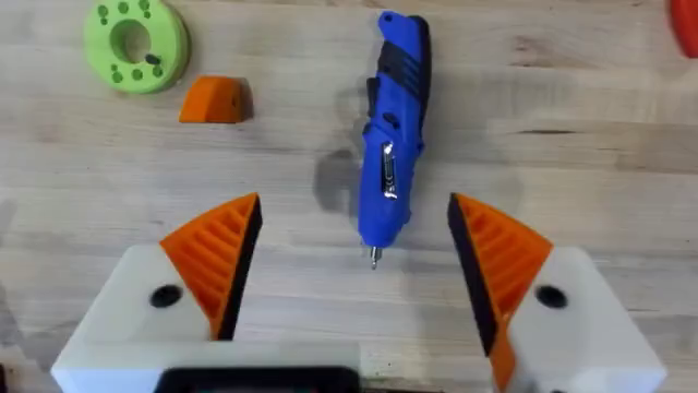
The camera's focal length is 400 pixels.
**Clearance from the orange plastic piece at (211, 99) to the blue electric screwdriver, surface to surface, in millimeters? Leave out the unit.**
110

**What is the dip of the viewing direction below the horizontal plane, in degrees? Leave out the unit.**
79

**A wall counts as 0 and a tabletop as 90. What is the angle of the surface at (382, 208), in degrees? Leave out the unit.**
84

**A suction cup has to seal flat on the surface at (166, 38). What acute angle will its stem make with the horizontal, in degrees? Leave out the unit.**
89

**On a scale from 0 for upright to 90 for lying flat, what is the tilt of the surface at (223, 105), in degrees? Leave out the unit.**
2

